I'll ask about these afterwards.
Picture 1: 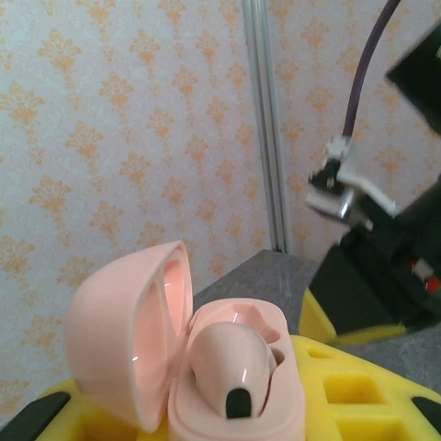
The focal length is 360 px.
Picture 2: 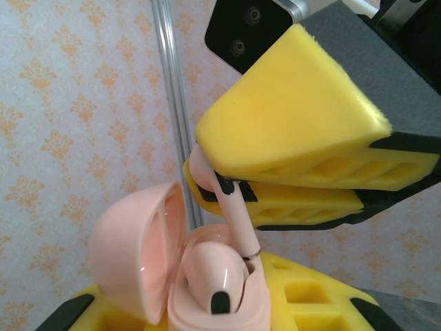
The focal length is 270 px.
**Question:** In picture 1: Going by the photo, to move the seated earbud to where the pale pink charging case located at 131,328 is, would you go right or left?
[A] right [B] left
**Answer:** [B] left

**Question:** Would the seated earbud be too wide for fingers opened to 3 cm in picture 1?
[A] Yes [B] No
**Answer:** [B] No

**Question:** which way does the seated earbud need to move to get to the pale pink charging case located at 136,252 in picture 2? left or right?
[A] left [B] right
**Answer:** [A] left

